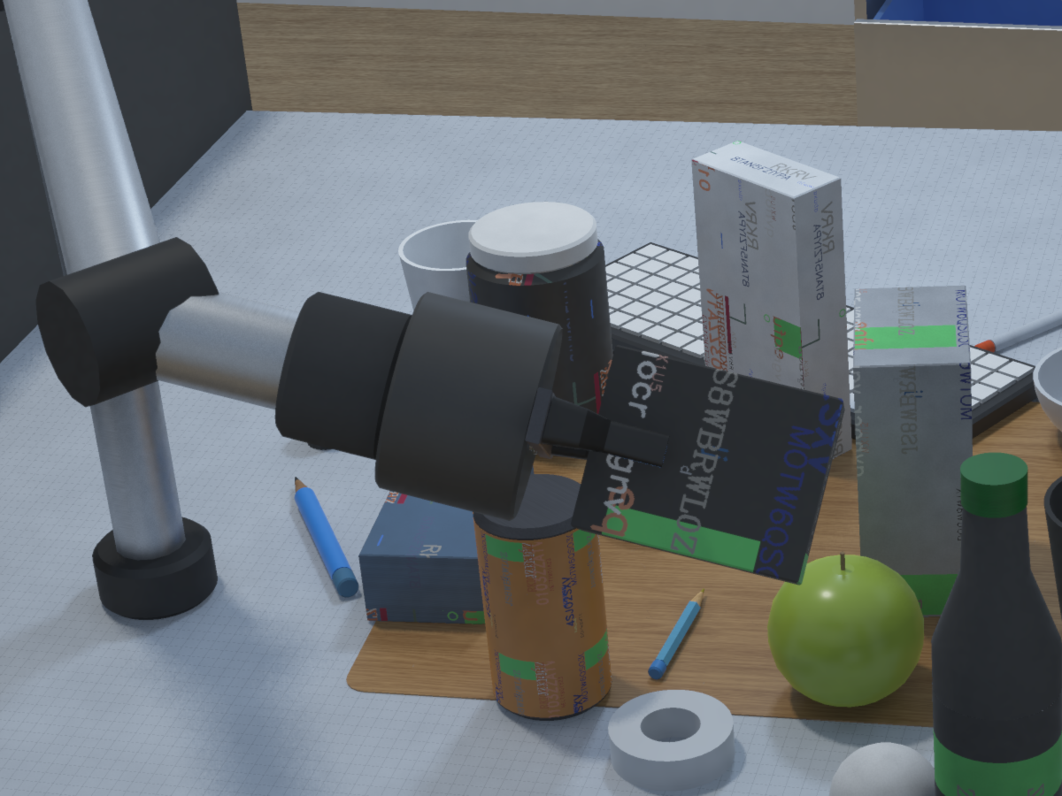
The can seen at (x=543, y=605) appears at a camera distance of 4.8 ft.
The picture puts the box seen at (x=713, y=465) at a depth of 3.6 ft.
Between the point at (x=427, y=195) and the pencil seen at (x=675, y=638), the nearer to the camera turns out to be the pencil seen at (x=675, y=638).
